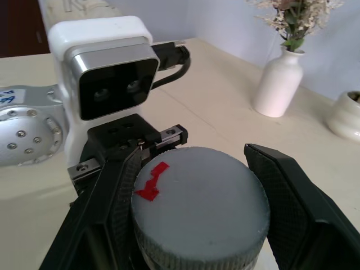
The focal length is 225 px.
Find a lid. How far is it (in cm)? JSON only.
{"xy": [199, 216], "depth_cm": 7.0}
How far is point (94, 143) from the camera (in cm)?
12.7
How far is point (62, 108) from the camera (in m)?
0.173
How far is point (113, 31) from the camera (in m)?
0.101
